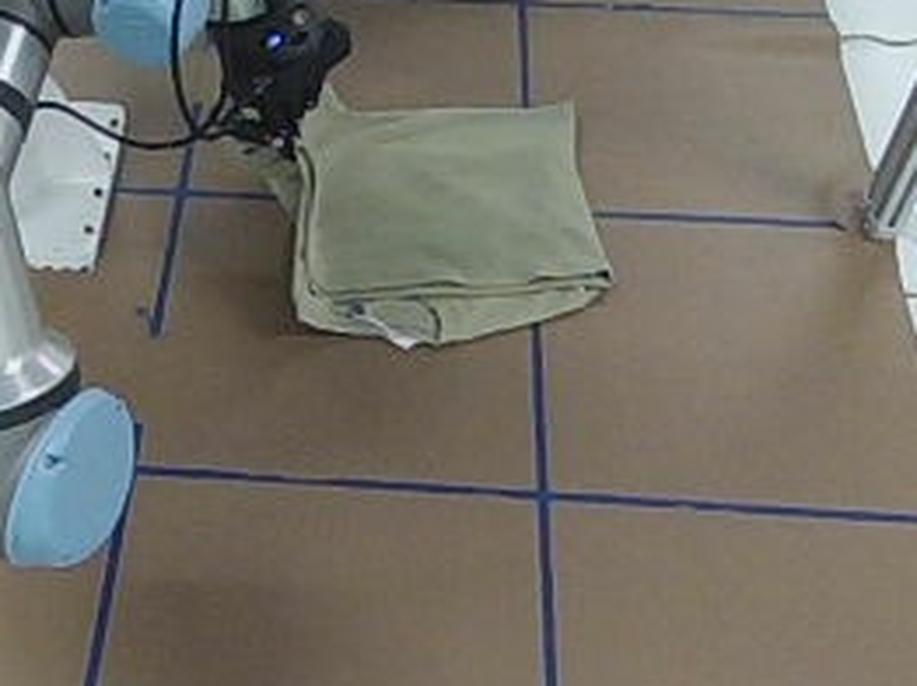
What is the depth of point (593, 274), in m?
1.40
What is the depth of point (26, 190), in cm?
143.2
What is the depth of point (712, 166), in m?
1.51
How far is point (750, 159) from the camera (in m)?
1.52
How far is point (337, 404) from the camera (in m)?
1.30
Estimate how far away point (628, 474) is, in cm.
125.3
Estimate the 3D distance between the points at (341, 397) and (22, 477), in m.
0.57
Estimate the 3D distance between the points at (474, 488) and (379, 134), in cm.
51.9
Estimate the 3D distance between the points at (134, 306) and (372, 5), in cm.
61.5
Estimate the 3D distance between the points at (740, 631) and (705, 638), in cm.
3.4
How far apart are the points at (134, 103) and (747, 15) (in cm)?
80.7
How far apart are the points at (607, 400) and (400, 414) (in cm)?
21.0
